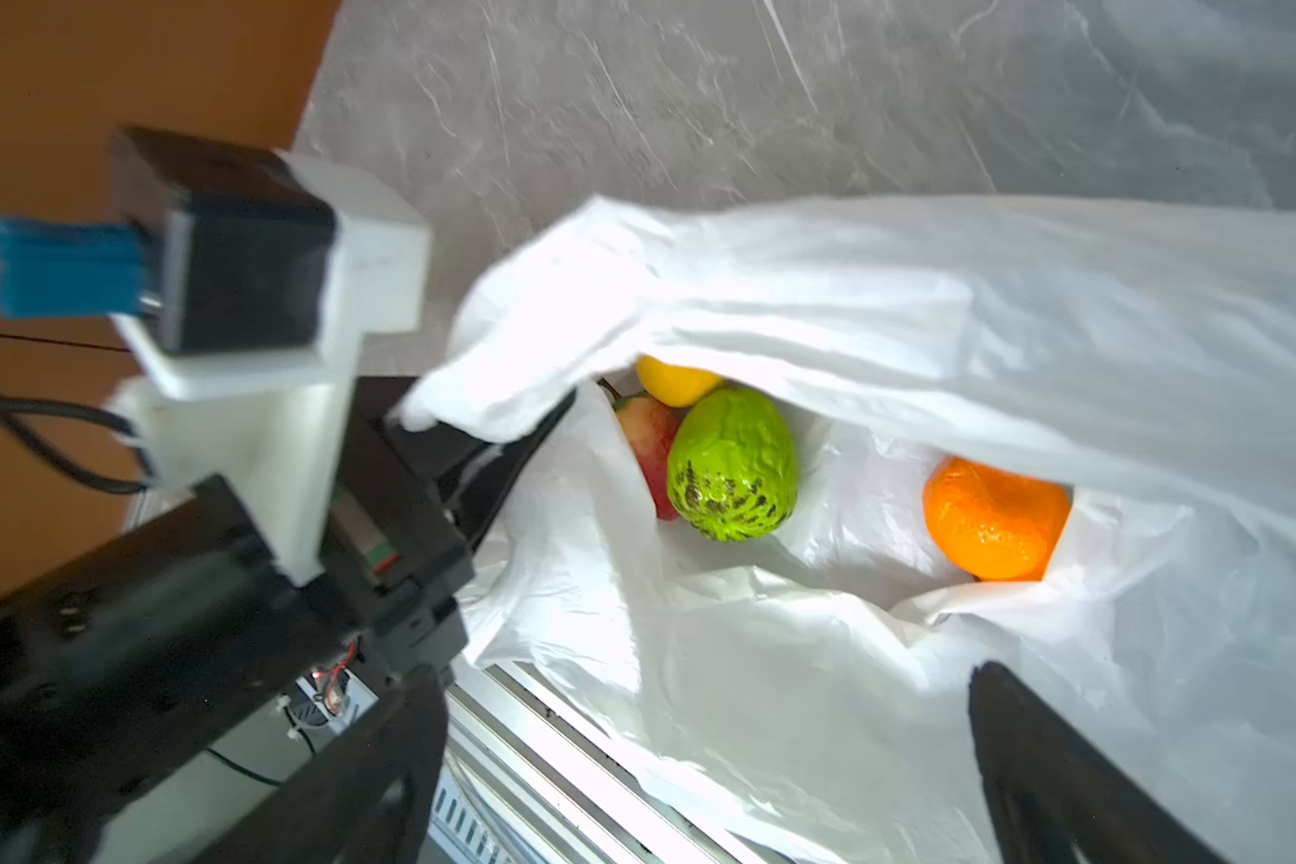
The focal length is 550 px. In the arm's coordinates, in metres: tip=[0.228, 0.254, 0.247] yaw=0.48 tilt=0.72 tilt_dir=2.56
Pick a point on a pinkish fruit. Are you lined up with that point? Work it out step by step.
Pinkish fruit: at (650, 439)
Going straight down, the gripper lands at: (862, 532)
Offset right in the image ≈ -0.109 m
Offset up in the image ≈ 0.048 m
Image right, in the arm's axes = (cos(yaw), sin(yaw)) = (cos(0.48), sin(0.48)) = (0.887, 0.462)
Image up, in the arm's axes = (-sin(yaw), cos(yaw)) = (-0.462, 0.887)
Move = offset right × image right + offset up × image up = -0.109 × (0.887, 0.462) + 0.048 × (-0.462, 0.887) = (-0.119, -0.008) m
New position = tip + move = (0.228, 0.254) + (-0.119, -0.008) = (0.109, 0.246) m
Length of the move = √((-0.119)² + (-0.008)²) = 0.119 m
Lined up (within 0.02 m)? 0.119 ≥ 0.02, so no
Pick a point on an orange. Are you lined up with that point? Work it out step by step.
Orange: at (996, 518)
Going straight down, the gripper lands at: (862, 532)
Offset right in the image ≈ 0.063 m
Offset up in the image ≈ 0.012 m
Image right, in the arm's axes = (cos(yaw), sin(yaw)) = (cos(0.48), sin(0.48)) = (0.887, 0.462)
Image up, in the arm's axes = (-sin(yaw), cos(yaw)) = (-0.462, 0.887)
Move = offset right × image right + offset up × image up = 0.063 × (0.887, 0.462) + 0.012 × (-0.462, 0.887) = (0.050, 0.040) m
New position = tip + move = (0.228, 0.254) + (0.050, 0.040) = (0.278, 0.294) m
Length of the move = √(0.050² + 0.040²) = 0.064 m
Lined up (within 0.02 m)? 0.064 ≥ 0.02, so no
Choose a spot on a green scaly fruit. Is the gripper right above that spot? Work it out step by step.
Green scaly fruit: at (733, 467)
Going straight down, the gripper lands at: (862, 532)
Offset right in the image ≈ -0.051 m
Offset up in the image ≈ 0.033 m
Image right, in the arm's axes = (cos(yaw), sin(yaw)) = (cos(0.48), sin(0.48)) = (0.887, 0.462)
Image up, in the arm's axes = (-sin(yaw), cos(yaw)) = (-0.462, 0.887)
Move = offset right × image right + offset up × image up = -0.051 × (0.887, 0.462) + 0.033 × (-0.462, 0.887) = (-0.060, 0.006) m
New position = tip + move = (0.228, 0.254) + (-0.060, 0.006) = (0.168, 0.260) m
Length of the move = √((-0.060)² + 0.006²) = 0.060 m
Lined up (within 0.02 m)? 0.060 ≥ 0.02, so no
